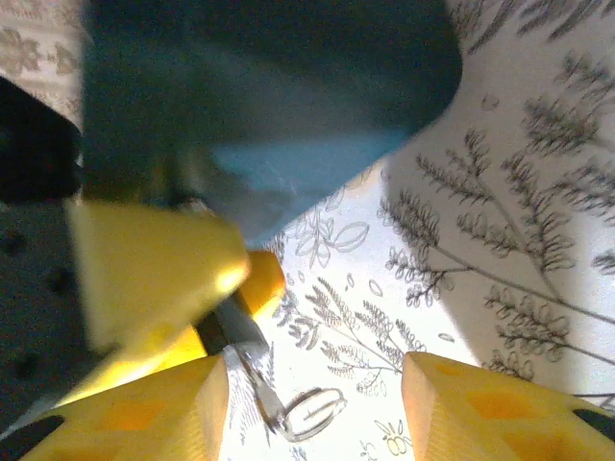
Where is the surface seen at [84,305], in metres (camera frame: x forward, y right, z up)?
(0.076, -0.046, -0.015)

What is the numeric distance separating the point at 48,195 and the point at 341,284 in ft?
0.389

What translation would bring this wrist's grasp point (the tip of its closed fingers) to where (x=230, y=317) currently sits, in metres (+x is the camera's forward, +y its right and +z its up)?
(0.007, -0.023, 0.012)

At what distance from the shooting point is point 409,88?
96mm

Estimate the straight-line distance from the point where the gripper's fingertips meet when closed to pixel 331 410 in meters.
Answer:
0.068

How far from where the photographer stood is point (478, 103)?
0.296 feet

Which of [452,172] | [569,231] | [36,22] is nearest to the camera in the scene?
[569,231]

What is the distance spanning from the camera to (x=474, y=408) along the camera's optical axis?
0.223 ft

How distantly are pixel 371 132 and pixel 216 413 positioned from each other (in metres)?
0.081

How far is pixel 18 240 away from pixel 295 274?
0.347ft

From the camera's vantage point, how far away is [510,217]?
0.084 m

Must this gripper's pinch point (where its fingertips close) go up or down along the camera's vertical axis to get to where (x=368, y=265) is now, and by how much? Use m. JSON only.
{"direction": "up", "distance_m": 0.024}

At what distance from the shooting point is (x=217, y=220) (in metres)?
0.099

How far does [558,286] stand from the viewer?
7.6cm

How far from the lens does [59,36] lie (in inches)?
23.29

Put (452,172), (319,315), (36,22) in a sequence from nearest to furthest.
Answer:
(452,172) < (319,315) < (36,22)

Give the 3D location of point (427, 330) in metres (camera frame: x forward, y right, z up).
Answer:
(0.107, 0.033, -0.029)

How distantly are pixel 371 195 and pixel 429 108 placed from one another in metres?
0.035

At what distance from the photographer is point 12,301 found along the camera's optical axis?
3.14 inches

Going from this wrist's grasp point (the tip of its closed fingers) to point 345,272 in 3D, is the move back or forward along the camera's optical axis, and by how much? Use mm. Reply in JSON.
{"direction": "forward", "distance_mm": 45}

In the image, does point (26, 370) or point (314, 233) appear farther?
point (314, 233)

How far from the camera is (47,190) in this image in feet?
0.472

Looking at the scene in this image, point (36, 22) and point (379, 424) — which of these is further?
point (36, 22)

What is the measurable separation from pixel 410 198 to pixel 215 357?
0.224 ft

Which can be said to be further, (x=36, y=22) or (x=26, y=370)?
(x=36, y=22)

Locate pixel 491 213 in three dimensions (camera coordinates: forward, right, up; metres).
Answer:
(0.088, 0.043, 0.004)

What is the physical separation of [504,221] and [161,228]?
80mm
